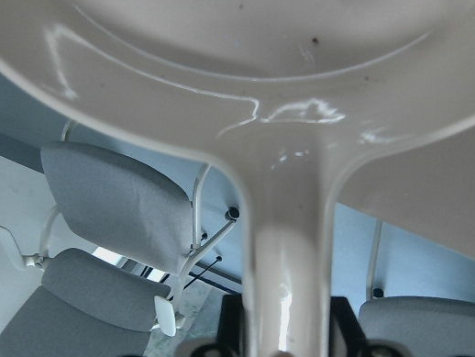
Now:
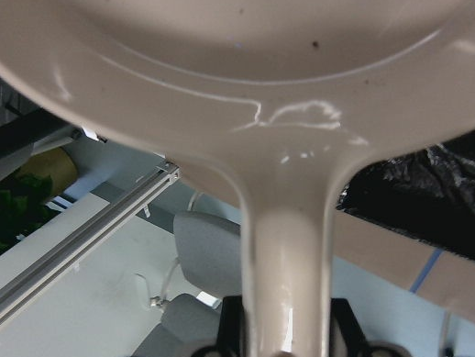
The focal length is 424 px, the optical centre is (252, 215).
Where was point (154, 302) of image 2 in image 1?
[32, 261]
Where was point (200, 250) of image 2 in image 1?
[74, 190]
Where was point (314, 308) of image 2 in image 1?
moved
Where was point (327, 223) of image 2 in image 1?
moved
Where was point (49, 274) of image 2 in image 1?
out of view
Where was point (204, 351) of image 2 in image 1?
on the gripper
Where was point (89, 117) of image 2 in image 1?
moved
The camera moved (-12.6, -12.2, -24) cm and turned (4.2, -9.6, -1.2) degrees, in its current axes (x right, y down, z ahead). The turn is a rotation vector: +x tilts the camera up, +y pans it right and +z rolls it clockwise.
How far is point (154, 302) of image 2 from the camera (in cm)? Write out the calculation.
Match in image 1: (32, 261)
Lens distortion: small
With the camera's turn undone = (32, 261) rotated by (-4.2, 9.6, 1.2) degrees = (113, 285)
Disparity in x = 113 - 154 = -41 px
Pixels from centre = 113 - 252 = -139 px
Depth = (focal length · move right - pixels from centre · move ahead) / disparity = (424 · (-12.6) - (-139) · (-24)) / (-41) = (-5342.4 - 3336) / (-41) = -8678.4 / (-41) = 211.7 cm
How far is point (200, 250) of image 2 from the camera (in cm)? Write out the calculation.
Match in image 1: (74, 190)
Lens distortion: small
With the camera's turn undone = (74, 190) rotated by (-4.2, 9.6, 1.2) degrees = (153, 219)
Disparity in x = 153 - 200 = -47 px
Pixels from centre = 153 - 252 = -99 px
Depth = (focal length · move right - pixels from centre · move ahead) / disparity = (424 · (-12.6) - (-99) · (-24)) / (-47) = (-5342.4 - 2376) / (-47) = -7718.4 / (-47) = 164.2 cm
